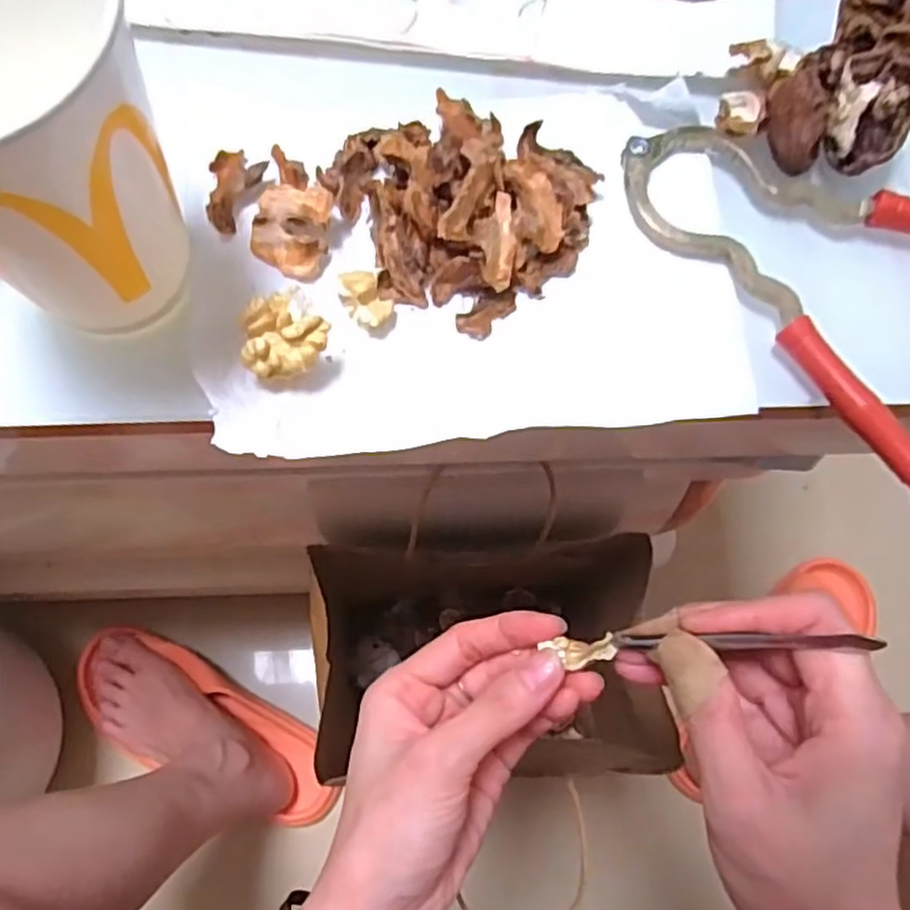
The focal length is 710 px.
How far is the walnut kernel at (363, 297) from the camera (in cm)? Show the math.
Endpoints: (349, 271), (383, 329)
True size ≈ 2.3 cm
Size in the image = √((383 - 349)² + (329 - 271)²) = 67 px
Depth = focal length · true size / size in the image = 710 · 2.3 / 67 = 24.4 cm
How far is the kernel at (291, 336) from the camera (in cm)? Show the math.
Endpoints: (285, 290), (285, 382)
True size ≈ 3.0 cm
Size in the image = 382 - 290 = 92 px
Depth = focal length · true size / size in the image = 710 · 3.0 / 92 = 23.2 cm
